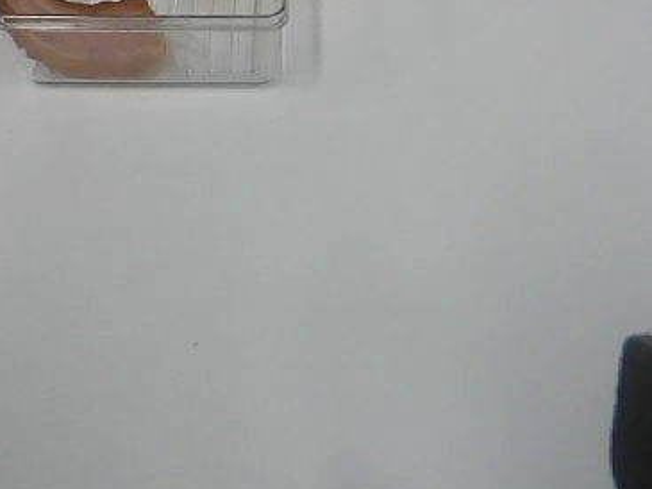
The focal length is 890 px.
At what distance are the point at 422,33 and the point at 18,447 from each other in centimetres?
26.8

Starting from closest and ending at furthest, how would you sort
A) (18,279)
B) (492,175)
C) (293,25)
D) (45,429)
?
1. (45,429)
2. (18,279)
3. (492,175)
4. (293,25)

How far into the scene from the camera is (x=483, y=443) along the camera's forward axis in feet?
1.124

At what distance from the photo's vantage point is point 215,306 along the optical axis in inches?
14.37

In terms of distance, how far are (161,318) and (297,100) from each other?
0.127m

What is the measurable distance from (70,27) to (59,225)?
0.086 meters

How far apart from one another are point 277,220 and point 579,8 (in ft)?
0.652

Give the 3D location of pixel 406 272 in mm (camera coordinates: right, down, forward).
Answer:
(33, 11, 377)

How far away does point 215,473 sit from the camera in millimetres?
332

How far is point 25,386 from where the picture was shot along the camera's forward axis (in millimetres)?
345

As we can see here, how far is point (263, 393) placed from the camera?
348mm

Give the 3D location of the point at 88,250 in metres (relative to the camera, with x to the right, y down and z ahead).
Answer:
(-0.101, 0.003, 0.375)

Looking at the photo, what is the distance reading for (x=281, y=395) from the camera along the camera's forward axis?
348 mm

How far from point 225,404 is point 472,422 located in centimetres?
9.3

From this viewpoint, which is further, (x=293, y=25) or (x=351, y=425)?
(x=293, y=25)

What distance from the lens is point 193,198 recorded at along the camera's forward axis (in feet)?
1.280

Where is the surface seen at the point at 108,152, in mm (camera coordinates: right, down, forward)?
(-100, -42, 401)

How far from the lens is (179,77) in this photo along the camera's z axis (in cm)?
41.8

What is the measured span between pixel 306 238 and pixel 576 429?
0.129 meters

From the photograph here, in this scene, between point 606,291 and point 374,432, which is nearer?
point 374,432

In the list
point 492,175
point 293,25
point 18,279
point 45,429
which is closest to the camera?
point 45,429

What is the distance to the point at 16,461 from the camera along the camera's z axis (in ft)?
1.085
